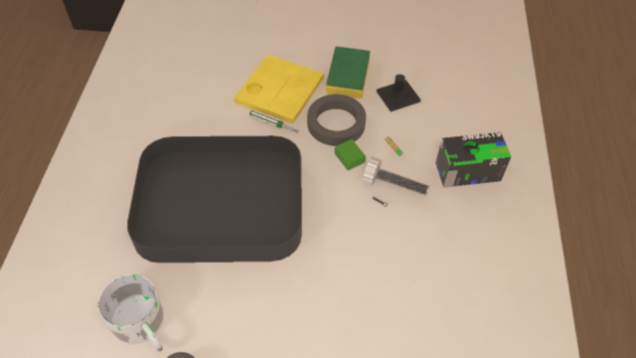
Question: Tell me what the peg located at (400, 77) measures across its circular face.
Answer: About 0.02 m.

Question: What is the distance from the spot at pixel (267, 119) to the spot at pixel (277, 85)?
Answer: About 0.09 m.

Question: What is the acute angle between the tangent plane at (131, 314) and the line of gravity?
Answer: About 90 degrees.

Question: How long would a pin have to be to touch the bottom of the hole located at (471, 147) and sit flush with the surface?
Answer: About 0.01 m.

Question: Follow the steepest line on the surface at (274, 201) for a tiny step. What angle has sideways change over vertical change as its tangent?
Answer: About 90 degrees.

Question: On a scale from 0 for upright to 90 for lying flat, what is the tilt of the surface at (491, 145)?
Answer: About 90 degrees.

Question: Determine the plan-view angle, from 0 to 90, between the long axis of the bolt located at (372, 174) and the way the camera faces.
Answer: About 67 degrees.

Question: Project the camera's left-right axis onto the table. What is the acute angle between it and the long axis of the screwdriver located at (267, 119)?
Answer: About 27 degrees.

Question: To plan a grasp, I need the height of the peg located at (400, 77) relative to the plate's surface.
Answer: About 0.03 m.

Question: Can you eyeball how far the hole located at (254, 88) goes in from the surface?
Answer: About 0.01 m.

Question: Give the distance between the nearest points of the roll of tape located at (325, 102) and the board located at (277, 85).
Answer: About 0.02 m.

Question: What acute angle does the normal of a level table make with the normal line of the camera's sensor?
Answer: About 37 degrees.

